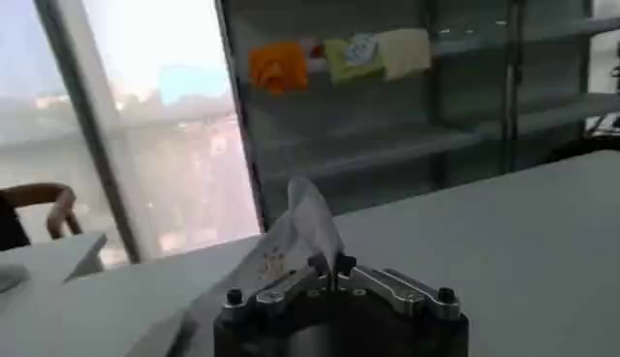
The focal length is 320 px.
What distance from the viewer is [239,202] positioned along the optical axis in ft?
5.61

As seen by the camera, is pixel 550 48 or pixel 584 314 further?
pixel 550 48

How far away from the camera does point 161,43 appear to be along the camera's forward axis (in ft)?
4.71

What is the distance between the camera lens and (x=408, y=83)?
1540mm

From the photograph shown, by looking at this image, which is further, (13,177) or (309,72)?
(13,177)

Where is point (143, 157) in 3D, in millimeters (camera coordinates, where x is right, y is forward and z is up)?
(-824, 1568, 123)

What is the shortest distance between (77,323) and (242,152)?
1.25 m

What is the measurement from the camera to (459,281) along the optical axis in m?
0.40

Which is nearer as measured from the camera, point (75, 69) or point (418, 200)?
point (418, 200)

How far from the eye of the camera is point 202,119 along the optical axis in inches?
61.27

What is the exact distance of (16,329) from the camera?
0.43 m

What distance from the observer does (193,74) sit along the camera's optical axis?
149.1 cm

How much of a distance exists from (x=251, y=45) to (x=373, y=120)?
0.66 metres

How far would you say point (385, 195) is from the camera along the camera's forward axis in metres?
1.64

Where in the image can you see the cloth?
(301, 227)

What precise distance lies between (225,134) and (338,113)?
22.41 inches

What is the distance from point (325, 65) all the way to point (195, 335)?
923 mm

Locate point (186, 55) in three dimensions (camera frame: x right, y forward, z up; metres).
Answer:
(-0.573, 1.463, 0.583)
